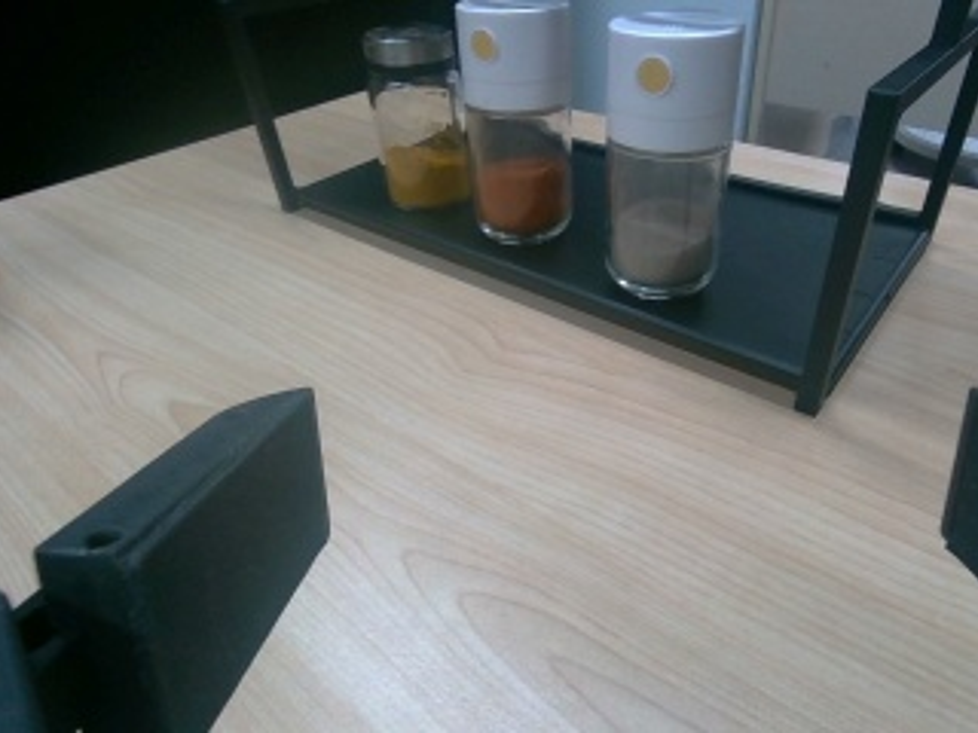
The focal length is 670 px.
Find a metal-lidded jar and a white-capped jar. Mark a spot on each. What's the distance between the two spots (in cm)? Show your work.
Metal-lidded jar: pixel (408, 53), depth ~ 41.8 cm
White-capped jar: pixel (673, 50), depth ~ 29.0 cm
Offset in the image plane ~ 16.0 cm
Depth offset = 41.8 - 29.0 = 12.8 cm
Distance = sqrt(offset in the image plane**2 + depth offset**2) = sqrt(16.0**2 + 12.8**2) = 20.5 cm
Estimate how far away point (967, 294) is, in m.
0.392
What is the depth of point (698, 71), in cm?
29.5
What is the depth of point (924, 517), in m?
0.261
